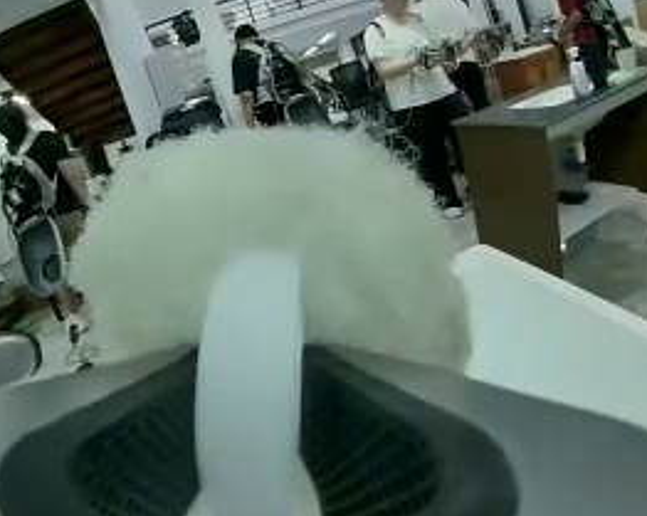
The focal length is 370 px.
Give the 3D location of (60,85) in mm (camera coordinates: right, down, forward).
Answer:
(-2957, -1813, 3221)

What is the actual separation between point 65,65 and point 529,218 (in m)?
4.323

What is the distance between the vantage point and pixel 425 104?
2099 mm

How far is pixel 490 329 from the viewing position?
760mm

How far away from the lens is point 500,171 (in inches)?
50.39

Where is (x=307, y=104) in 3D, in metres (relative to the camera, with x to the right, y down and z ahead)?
(-0.091, -0.997, 2.302)

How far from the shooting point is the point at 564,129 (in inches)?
40.06

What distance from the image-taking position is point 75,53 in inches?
116.10

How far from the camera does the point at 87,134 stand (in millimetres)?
4108

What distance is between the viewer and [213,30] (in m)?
2.553

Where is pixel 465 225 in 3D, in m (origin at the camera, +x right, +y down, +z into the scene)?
(0.854, -0.169, 2.220)

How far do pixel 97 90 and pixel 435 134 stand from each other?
3.800 metres

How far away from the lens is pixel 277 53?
2.226 metres

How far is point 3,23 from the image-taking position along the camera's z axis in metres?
2.025
